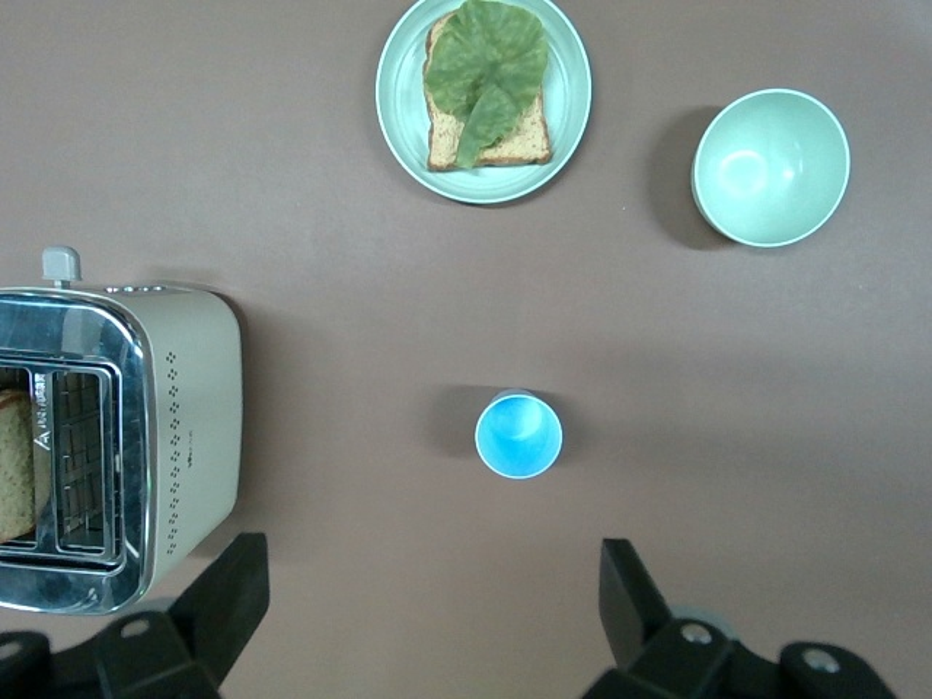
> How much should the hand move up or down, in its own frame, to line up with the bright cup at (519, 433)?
5.4 cm down
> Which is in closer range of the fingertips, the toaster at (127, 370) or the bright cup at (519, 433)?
the toaster
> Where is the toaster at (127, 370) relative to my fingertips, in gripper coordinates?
23.8 cm left, 3.0 cm up, 24.3 cm forward
